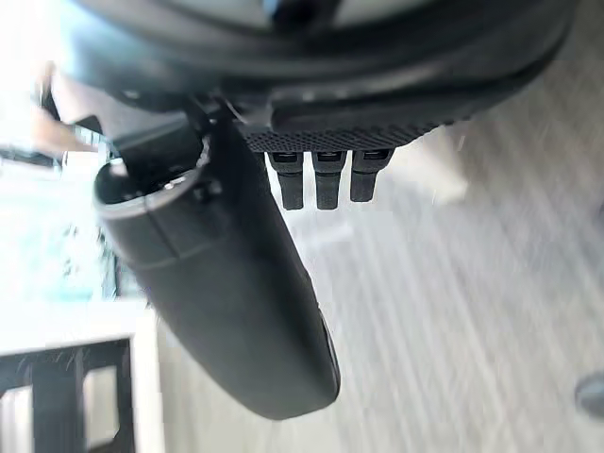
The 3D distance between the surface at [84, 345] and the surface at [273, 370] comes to 51.7 inches.
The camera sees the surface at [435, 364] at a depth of 24.4 inches.
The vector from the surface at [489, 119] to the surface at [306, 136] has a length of 26.2 inches.
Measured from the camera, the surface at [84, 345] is 40.8 inches away.
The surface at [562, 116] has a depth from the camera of 19.8 inches.
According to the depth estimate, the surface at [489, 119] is 22.9 inches from the camera.
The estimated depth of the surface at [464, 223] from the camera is 23.6 inches.
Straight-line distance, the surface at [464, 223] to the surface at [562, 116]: 9.7 inches.
